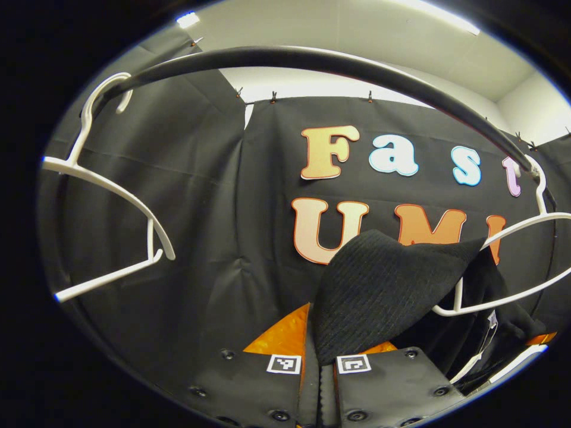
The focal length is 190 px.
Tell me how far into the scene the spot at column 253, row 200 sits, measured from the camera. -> I'd say 87.8 cm.
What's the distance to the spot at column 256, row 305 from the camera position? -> 82.3 cm or so.
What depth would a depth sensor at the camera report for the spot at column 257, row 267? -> It's about 85.6 cm away.
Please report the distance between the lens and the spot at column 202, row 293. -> Close to 65.2 cm.
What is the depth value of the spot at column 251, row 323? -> Somewhere near 79.4 cm.
